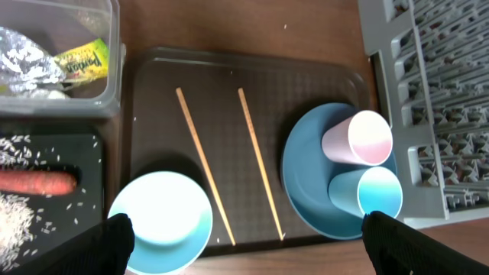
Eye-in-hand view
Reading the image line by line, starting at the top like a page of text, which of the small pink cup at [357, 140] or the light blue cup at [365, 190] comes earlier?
The small pink cup.
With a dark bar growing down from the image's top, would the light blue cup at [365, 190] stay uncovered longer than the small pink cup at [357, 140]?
Yes.
